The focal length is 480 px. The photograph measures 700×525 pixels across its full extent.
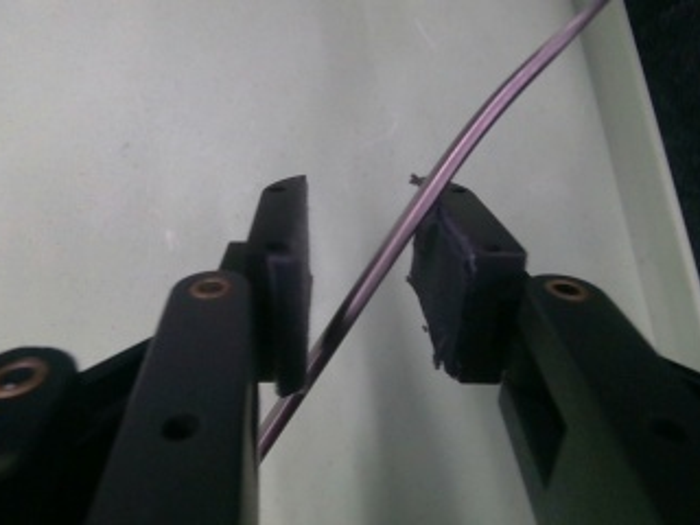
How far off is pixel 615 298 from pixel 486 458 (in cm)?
6.5

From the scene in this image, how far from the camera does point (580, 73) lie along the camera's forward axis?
0.548ft

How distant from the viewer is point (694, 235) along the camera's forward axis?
0.565 ft

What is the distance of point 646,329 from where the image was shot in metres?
0.15

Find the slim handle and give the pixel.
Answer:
[477,132]

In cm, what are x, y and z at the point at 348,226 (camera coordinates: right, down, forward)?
(-0.1, -1.2, 16.2)

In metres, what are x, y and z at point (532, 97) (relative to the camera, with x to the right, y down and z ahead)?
(0.063, -0.057, 0.167)

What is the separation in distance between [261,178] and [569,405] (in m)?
0.13

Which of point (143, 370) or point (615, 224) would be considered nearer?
point (143, 370)

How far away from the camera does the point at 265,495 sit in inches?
5.82

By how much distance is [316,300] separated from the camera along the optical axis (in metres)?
0.16

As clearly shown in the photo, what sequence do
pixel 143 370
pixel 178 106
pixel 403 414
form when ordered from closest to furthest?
1. pixel 143 370
2. pixel 403 414
3. pixel 178 106

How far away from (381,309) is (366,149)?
0.06m

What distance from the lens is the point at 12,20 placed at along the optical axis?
0.588ft

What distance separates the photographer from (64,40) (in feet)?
0.58

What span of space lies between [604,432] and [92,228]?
16.6 centimetres

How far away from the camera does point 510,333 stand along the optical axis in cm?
8.5
